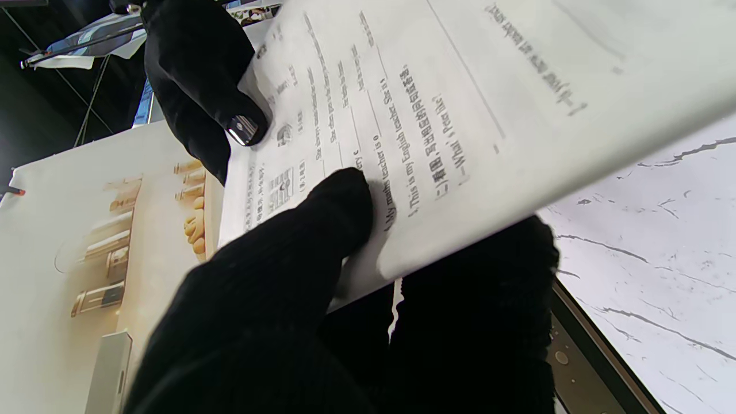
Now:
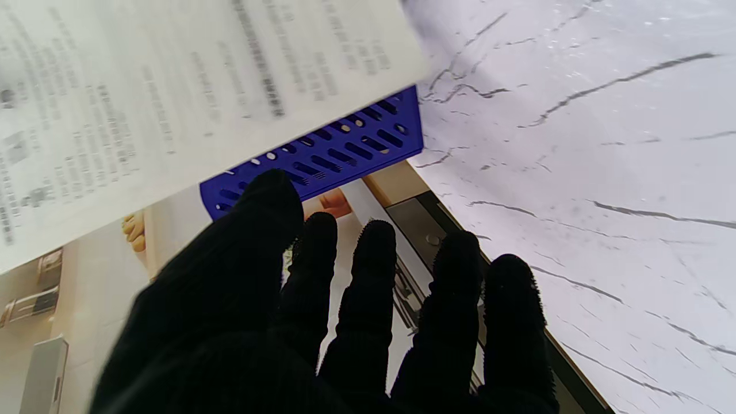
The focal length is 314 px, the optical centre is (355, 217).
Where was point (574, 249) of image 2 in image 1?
[698, 305]
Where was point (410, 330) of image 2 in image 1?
hidden
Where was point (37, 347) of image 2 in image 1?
[104, 338]
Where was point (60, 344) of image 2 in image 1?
[125, 338]
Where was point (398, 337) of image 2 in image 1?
hidden
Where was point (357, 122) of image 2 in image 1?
hidden
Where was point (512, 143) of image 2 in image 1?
[626, 181]
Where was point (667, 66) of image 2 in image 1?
out of view
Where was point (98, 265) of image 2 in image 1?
[161, 264]
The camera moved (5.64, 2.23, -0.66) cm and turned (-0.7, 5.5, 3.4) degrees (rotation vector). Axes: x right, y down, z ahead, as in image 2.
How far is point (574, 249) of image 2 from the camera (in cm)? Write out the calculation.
In image 1: (698, 305)
Lens distortion: too large to triangulate
Depth by eye ≈ 27.1 cm
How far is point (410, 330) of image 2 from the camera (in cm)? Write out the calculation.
In image 1: hidden, so can't triangulate
Depth by eye ≈ 52.3 cm
